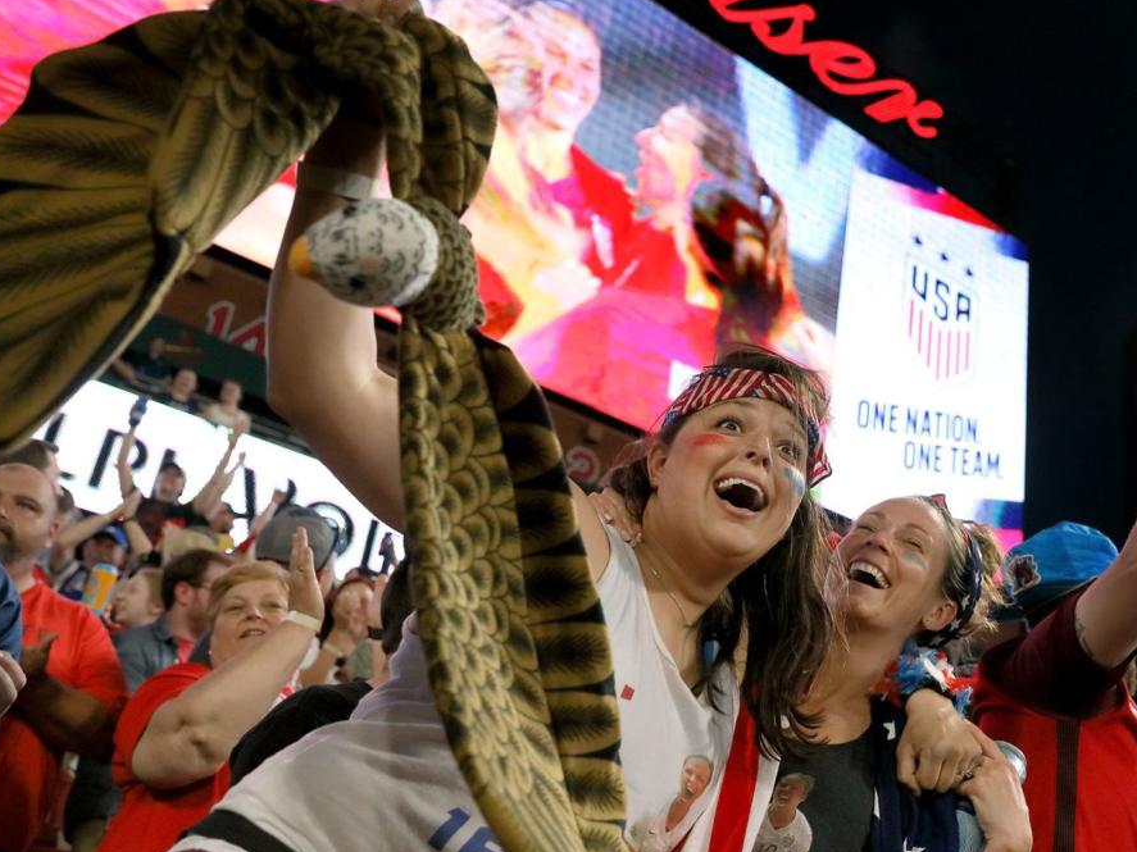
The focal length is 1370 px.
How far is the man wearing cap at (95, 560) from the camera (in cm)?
505.5
